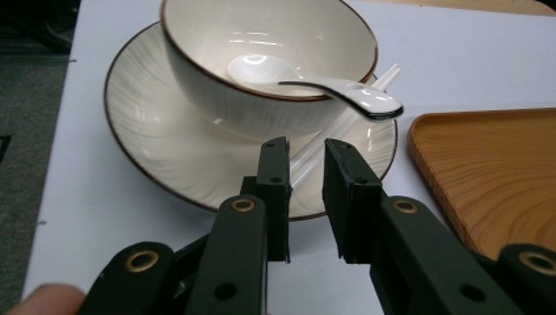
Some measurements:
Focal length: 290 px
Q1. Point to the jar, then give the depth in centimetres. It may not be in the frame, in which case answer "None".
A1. None

